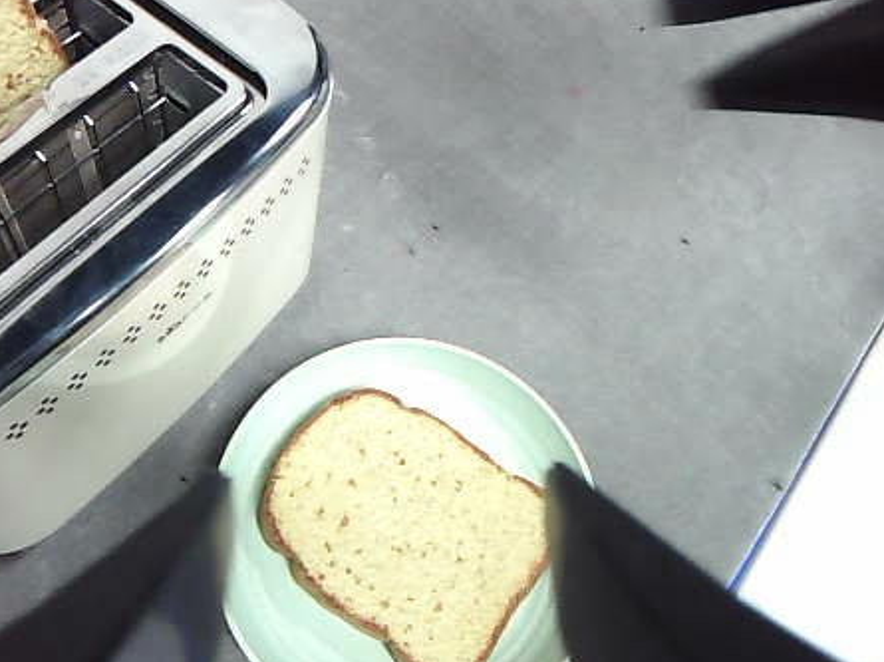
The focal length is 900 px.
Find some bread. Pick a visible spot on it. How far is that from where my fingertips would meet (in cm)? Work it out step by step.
Where the fingertips would meet: pixel (397, 492), depth ≈ 12.3 cm
Bread: pixel (400, 523), depth ≈ 44.0 cm
Ahead = object depth - fingertip depth = 44.0 - 12.3 = 31.7 cm
Right of the fingertips ≈ 0.4 cm
Down from the fingertips ≈ 9.2 cm
Distance = √(ahead² + right² + down²) = √(31.7² + 0.4² + 9.2²) = 33.0 cm
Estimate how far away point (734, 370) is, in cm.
55.6
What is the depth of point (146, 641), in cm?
8.9
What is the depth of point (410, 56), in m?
0.649
